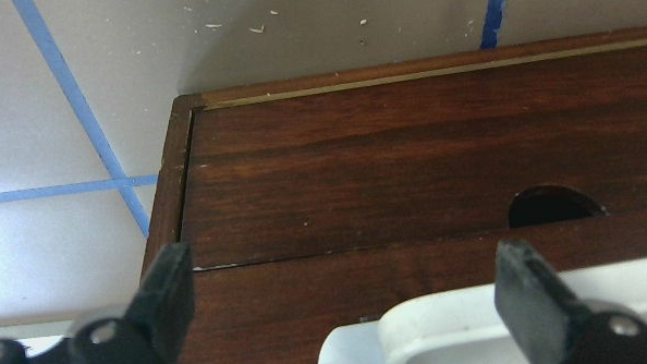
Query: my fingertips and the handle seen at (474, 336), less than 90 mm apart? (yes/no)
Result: Yes
